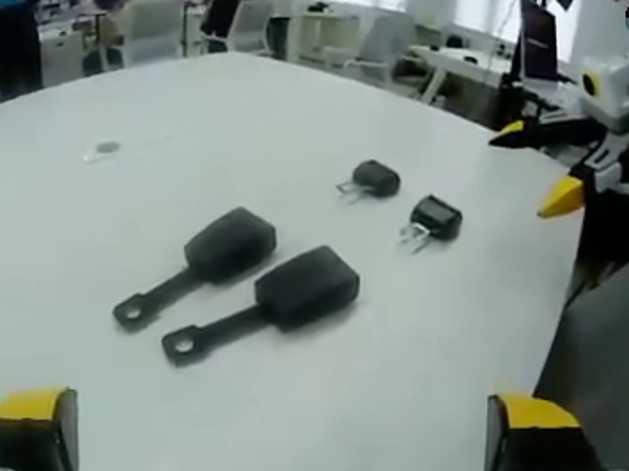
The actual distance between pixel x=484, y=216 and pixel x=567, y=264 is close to 13.0 centimeters.
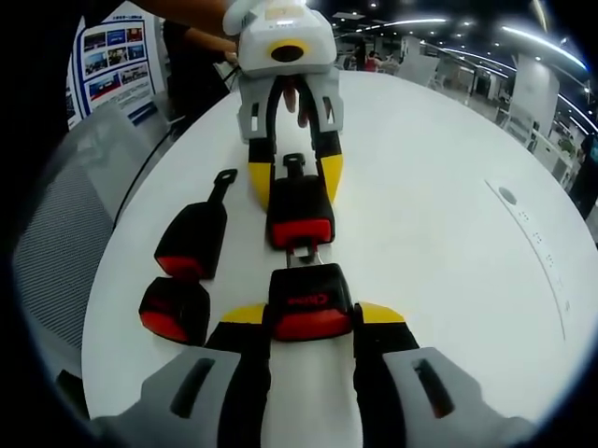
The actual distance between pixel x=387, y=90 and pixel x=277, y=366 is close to 93.1 centimeters.
